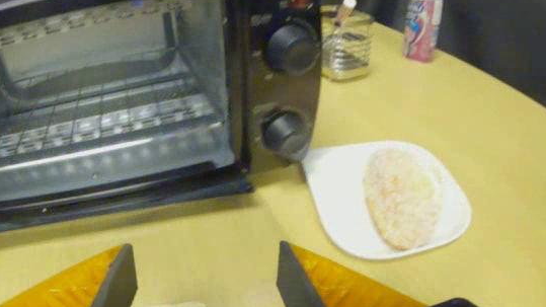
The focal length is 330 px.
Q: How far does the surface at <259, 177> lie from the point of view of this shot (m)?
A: 0.305 meters.
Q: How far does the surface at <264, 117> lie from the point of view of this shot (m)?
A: 0.240 meters.
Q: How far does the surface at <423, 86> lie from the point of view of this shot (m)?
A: 0.481 meters.
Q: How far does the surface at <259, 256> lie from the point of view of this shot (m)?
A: 0.232 meters.
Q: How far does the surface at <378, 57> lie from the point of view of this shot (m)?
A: 0.578 meters.
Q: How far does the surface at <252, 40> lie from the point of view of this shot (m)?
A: 0.193 meters.
